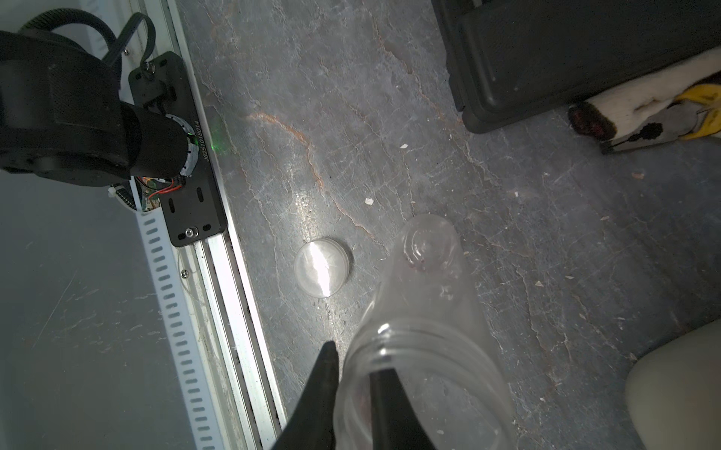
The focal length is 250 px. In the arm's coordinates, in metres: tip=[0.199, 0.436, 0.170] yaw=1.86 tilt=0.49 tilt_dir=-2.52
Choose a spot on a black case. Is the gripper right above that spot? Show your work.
Black case: pixel (534, 55)
Going straight down, the gripper lands at: (383, 273)
Gap right in the image ≈ 0.100 m
Gap up in the image ≈ 0.149 m
Image right, in the arm's axes = (cos(yaw), sin(yaw)) = (cos(1.86), sin(1.86)) = (-0.285, 0.958)
Image up, in the arm's axes = (-sin(yaw), cos(yaw)) = (-0.958, -0.285)
Move = gap right × image right + gap up × image up = 0.100 × (-0.285, 0.958) + 0.149 × (-0.958, -0.285) = (-0.171, 0.053) m
New position = tip + move = (0.199, 0.436) + (-0.171, 0.053) = (0.028, 0.489) m
Length of the move = √((-0.171)² + 0.053²) = 0.179 m
Lined up (within 0.02 m)? 0.179 ≥ 0.02, so no
